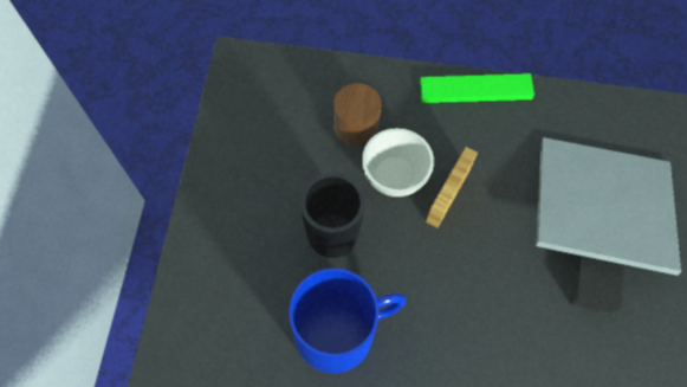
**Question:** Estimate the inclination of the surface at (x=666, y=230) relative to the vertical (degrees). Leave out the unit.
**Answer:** 77

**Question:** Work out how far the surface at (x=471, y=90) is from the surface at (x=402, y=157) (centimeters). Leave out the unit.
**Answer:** 13.5

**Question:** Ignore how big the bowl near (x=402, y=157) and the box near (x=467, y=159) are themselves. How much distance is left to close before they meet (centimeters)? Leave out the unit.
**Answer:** 2.0

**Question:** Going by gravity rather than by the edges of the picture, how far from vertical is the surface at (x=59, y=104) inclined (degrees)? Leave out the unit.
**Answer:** 0

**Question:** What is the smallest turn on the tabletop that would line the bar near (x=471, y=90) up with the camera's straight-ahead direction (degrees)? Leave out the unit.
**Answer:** 85

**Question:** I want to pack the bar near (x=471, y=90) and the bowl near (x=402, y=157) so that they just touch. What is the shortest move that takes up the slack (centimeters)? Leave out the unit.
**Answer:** 7.8

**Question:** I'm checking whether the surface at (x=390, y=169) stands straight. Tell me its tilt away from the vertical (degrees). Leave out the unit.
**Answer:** 90

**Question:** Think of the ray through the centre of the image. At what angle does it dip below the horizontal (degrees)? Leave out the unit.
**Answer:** 67

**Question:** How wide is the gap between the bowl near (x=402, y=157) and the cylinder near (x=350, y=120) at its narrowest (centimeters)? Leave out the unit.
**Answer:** 1.6

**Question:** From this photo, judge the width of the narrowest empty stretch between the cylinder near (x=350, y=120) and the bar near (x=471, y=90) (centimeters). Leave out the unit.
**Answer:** 6.6

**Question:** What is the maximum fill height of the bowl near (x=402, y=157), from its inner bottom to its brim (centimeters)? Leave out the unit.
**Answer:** 4.2

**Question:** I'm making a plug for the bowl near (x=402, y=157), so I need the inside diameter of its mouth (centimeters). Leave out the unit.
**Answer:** 7.9

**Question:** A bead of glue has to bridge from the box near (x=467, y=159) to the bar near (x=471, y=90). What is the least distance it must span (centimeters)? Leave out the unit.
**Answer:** 9.5

